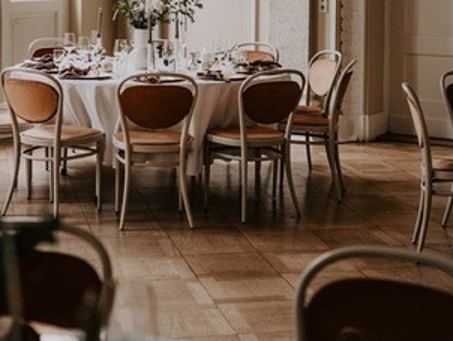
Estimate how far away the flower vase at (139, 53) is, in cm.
707.8
